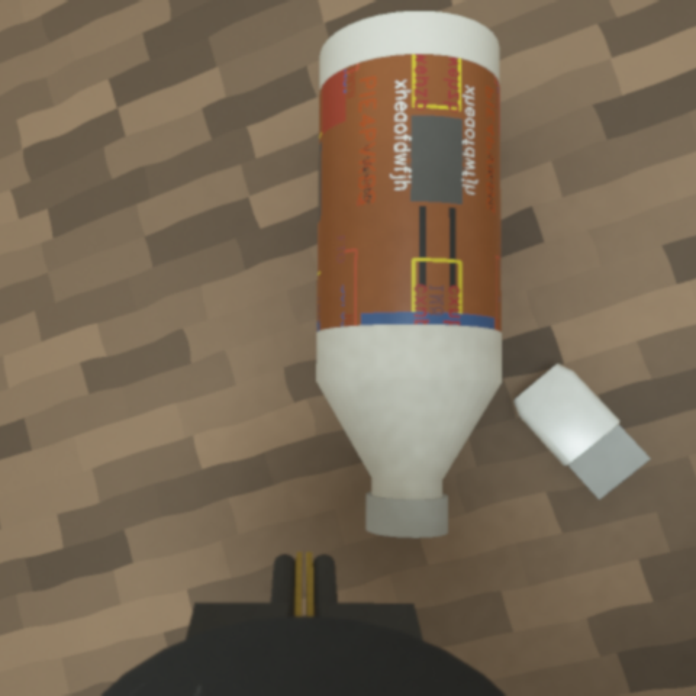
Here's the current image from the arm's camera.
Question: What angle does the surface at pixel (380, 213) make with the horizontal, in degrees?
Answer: approx. 8°

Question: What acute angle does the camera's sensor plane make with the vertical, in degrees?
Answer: approx. 78°

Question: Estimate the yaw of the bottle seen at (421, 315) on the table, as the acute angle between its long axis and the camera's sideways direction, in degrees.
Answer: approx. 90°

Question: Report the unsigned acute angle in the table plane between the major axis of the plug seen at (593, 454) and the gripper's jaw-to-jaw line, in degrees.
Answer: approx. 49°

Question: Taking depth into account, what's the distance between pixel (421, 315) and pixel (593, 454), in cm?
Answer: approx. 9.3 cm

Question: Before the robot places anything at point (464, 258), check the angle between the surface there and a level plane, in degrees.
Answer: approx. 41°

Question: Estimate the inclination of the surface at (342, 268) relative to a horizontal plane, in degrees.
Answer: approx. 34°

